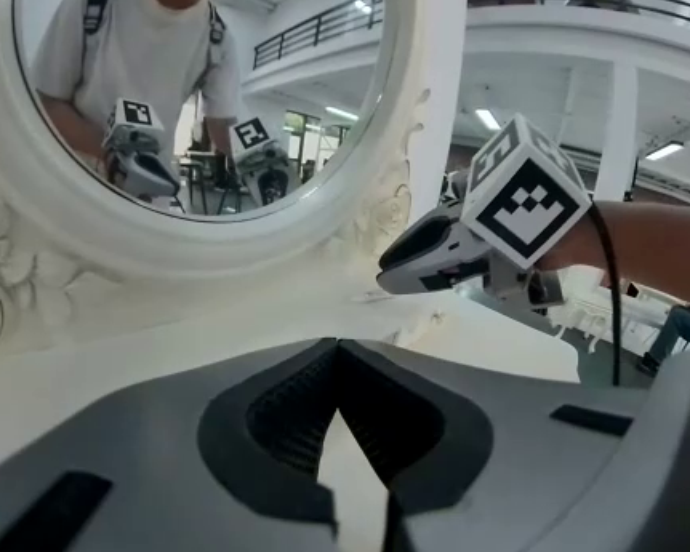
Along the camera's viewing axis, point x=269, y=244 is 9 inches out.
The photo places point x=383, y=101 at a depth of 11 inches.
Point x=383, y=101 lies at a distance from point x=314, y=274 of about 11 inches.
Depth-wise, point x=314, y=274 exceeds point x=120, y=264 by 7 inches.
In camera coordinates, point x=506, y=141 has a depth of 5 inches.
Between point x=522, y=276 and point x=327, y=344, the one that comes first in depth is point x=327, y=344.
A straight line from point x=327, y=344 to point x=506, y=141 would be 7 inches long.
